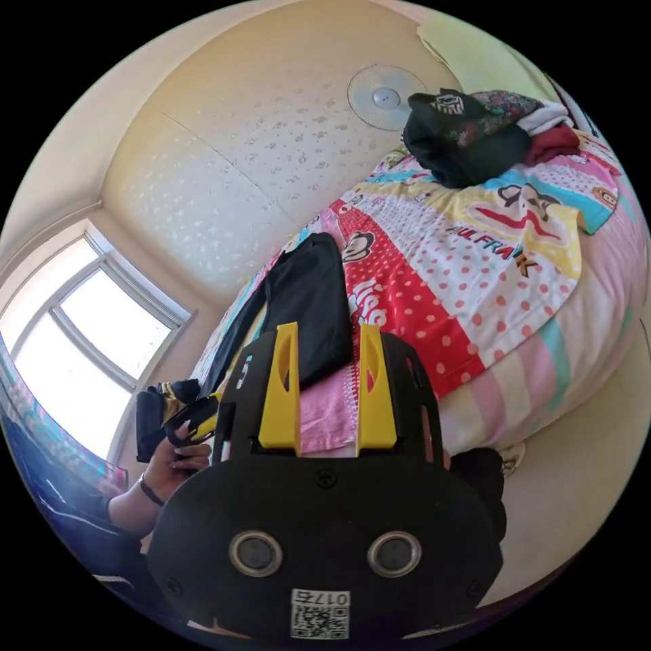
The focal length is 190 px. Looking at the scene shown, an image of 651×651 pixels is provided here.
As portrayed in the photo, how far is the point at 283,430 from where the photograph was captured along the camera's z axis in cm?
6.2

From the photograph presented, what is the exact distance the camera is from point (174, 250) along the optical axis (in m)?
1.589

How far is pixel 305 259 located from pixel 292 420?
66.5 centimetres

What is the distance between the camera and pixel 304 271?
0.615 metres

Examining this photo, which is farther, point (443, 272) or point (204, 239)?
point (204, 239)

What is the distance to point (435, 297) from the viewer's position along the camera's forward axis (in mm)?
203

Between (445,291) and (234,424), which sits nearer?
(234,424)

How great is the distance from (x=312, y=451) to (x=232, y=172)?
6.772 ft

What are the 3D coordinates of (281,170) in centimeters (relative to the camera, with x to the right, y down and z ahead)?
(-38.0, -143.2, 129.1)

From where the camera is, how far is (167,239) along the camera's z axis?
1.494 metres

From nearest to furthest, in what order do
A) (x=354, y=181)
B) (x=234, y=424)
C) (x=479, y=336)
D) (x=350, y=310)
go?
(x=234, y=424) < (x=479, y=336) < (x=350, y=310) < (x=354, y=181)

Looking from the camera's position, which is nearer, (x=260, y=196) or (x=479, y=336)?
(x=479, y=336)

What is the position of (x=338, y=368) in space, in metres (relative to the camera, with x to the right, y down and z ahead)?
(0.019, 0.048, 0.251)

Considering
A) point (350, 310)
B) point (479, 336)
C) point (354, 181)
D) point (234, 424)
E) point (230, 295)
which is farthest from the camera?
point (230, 295)

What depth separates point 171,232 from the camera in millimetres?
1460

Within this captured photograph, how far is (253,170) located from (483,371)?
6.593ft

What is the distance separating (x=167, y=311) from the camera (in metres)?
1.694

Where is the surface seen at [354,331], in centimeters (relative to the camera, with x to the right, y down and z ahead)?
(4.3, -0.2, 27.2)

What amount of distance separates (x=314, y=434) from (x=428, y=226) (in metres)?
0.414

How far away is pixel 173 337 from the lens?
158.8cm

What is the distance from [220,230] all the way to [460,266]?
204.8 cm

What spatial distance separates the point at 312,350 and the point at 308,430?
0.420 feet

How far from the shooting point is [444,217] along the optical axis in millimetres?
297
